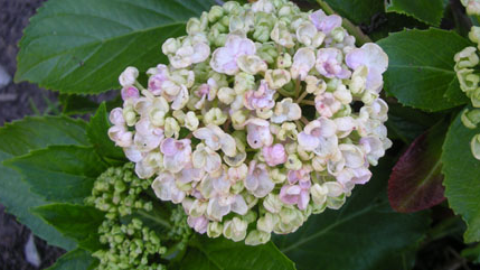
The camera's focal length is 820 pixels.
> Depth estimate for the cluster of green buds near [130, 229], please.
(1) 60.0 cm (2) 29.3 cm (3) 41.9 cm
3
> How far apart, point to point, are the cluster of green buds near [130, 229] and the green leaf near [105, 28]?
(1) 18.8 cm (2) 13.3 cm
2
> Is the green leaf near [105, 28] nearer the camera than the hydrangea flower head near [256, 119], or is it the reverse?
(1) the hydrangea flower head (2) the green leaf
1
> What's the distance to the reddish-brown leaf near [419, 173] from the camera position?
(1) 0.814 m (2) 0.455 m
2
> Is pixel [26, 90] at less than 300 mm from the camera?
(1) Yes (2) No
2
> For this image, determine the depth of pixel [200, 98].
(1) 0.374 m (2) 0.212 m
1
